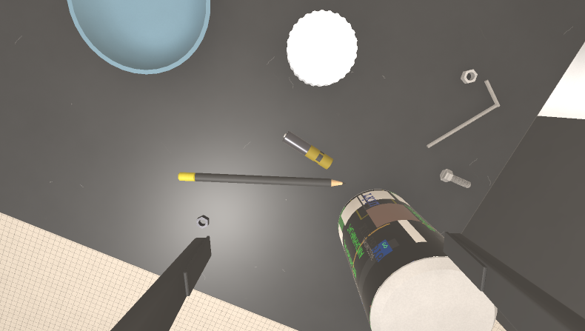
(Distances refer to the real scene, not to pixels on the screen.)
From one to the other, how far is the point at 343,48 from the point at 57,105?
23.2 cm

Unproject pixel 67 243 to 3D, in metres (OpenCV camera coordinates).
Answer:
(-0.896, 0.309, 1.209)

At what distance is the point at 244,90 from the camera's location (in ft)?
0.80

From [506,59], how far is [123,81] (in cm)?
30.7

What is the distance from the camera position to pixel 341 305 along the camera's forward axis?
28.8 centimetres

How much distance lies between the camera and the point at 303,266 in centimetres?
27.9

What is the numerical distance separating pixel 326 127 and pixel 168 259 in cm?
18.6

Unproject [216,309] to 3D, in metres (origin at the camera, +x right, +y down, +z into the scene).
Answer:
(-0.321, 0.611, 1.277)

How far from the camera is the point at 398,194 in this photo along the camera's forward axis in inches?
10.39

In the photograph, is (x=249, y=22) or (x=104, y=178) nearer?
(x=249, y=22)

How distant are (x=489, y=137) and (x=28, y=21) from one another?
1.240 ft

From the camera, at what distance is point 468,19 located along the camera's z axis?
9.17 inches

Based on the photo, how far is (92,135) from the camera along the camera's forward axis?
25.3 centimetres

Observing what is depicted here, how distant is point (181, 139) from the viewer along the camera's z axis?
0.25 meters

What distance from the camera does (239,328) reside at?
129.7 centimetres

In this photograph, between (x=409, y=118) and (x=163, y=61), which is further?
(x=409, y=118)

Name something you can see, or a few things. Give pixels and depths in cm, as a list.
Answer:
- hex key [472, 119]: 24.7 cm
- bolt [455, 179]: 25.3 cm
- can [409, 276]: 14.6 cm
- pen [258, 179]: 25.4 cm
- cap [321, 48]: 21.7 cm
- battery [307, 149]: 24.5 cm
